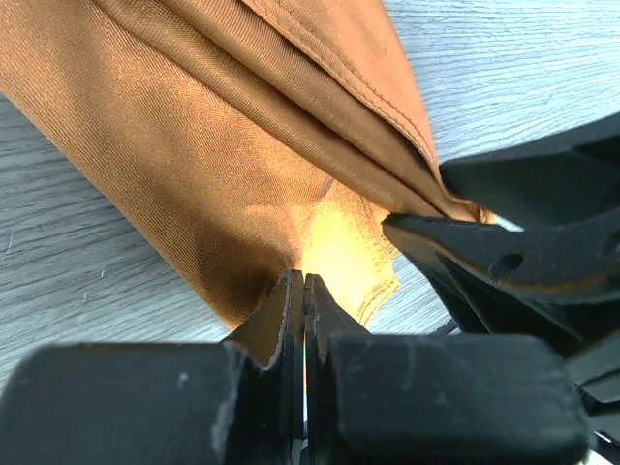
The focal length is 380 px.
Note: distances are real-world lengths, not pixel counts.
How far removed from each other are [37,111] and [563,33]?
0.29 m

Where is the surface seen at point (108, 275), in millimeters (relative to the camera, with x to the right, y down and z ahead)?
(-61, 12, 114)

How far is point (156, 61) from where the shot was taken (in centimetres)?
9.7

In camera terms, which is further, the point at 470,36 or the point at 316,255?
the point at 470,36

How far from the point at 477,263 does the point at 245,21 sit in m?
0.09

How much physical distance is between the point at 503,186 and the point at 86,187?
0.461ft

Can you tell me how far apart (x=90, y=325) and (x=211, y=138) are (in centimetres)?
6.8

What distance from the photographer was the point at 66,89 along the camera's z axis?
86 mm

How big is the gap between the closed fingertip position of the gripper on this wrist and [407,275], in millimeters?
92

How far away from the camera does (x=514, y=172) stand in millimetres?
134

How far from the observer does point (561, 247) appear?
3.15 inches

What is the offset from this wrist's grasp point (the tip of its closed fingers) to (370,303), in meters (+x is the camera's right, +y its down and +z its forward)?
(0.032, 0.015, 0.036)

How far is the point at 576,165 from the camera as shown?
11.4cm

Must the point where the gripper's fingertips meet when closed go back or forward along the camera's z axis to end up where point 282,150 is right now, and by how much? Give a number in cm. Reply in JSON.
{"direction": "back", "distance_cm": 2.1}

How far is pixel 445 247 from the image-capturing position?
4.69 inches

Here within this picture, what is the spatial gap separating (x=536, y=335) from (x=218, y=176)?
10.9cm

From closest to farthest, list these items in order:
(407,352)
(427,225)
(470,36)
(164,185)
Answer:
(407,352) → (164,185) → (427,225) → (470,36)

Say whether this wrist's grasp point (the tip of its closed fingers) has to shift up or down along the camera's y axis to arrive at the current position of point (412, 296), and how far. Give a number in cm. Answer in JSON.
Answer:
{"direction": "down", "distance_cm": 2.0}

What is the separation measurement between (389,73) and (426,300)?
0.528ft

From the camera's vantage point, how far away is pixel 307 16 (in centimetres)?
10.5

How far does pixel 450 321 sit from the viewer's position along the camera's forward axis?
28.1cm

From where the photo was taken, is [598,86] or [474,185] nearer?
[474,185]

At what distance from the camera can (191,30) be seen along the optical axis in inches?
3.75

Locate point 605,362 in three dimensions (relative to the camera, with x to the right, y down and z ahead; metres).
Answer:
(0.058, 0.025, 0.073)

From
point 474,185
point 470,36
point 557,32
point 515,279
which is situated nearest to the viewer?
point 515,279

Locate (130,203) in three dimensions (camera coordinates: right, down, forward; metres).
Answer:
(-0.049, -0.008, 0.102)

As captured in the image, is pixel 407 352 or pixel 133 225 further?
pixel 133 225
